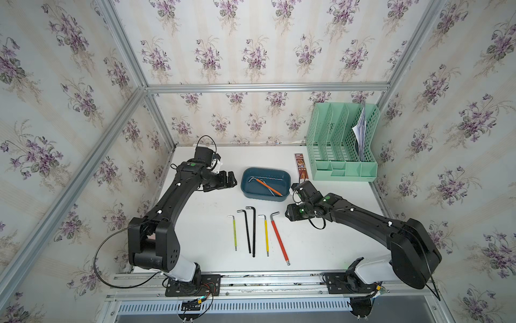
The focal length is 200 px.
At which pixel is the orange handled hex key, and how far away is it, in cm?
(258, 179), 105.0 cm
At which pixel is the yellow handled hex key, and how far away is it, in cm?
(265, 224), 90.2 cm
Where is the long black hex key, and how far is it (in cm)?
(254, 209), 94.5 cm
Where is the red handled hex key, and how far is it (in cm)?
(280, 242), 84.8 cm
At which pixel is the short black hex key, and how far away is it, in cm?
(244, 211), 94.5 cm
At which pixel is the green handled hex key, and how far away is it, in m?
(234, 220), 0.916 m
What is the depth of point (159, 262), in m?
0.44
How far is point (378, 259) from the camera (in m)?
0.57
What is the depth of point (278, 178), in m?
1.06
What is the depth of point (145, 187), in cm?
99.7
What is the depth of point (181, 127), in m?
1.17
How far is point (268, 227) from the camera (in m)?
0.90
